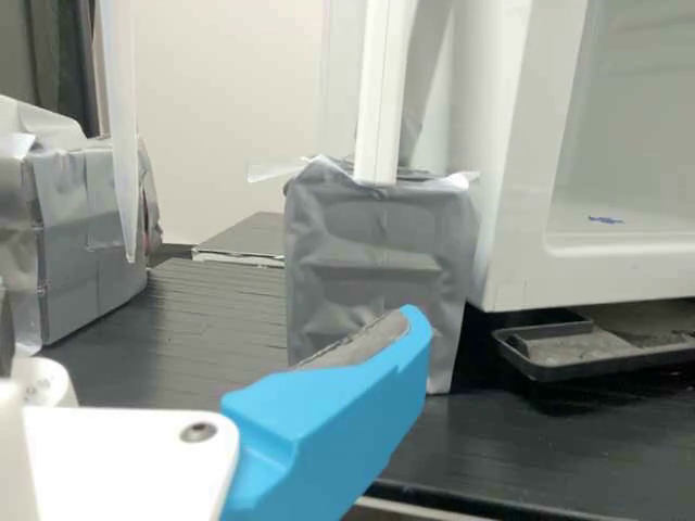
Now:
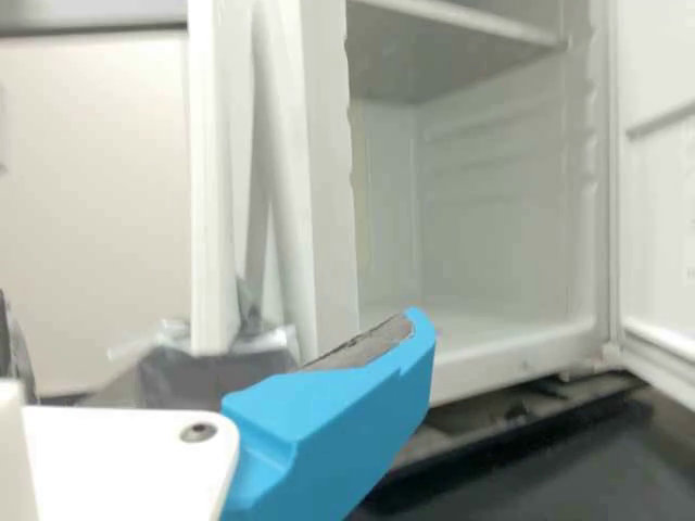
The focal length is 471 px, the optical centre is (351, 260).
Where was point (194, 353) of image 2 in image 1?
[357, 181]
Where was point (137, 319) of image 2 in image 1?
[244, 183]
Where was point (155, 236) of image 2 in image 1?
[268, 97]
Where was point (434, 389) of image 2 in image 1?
[624, 284]
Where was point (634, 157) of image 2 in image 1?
out of view
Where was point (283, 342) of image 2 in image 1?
[462, 186]
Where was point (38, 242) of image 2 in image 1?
[157, 91]
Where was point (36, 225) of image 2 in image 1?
[155, 73]
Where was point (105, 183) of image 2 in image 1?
[223, 33]
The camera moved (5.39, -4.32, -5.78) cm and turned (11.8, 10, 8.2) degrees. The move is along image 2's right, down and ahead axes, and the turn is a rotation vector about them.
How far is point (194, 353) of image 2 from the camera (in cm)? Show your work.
In image 1: (357, 181)
Lens distortion: small
With the camera's turn undone = (357, 181) rotated by (-11.8, -10, -8.2) degrees = (270, 284)
Shift in x = 270 - 194 = 76 px
Pixels from centre = 270 - 351 = -81 px
Depth = (focal length * move right - pixels from centre * move ahead) / shift = (471 * 5.39 - (-81) * (-5.78)) / 76 = (2538.69 - 468.18) / 76 = 2070.51 / 76 = 27.2 cm
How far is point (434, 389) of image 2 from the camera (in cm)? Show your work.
In image 1: (624, 284)
Lens distortion: small
With the camera's turn undone = (624, 284) rotated by (-11.8, -10, -8.2) degrees = (535, 346)
Shift in x = 535 - 434 = 101 px
Pixels from centre = 535 - 351 = 184 px
Depth = (focal length * move right - pixels from centre * move ahead) / shift = (471 * 5.39 - 184 * (-5.78)) / 101 = (2538.69 - (-1063.52)) / 101 = 3602.21 / 101 = 35.7 cm
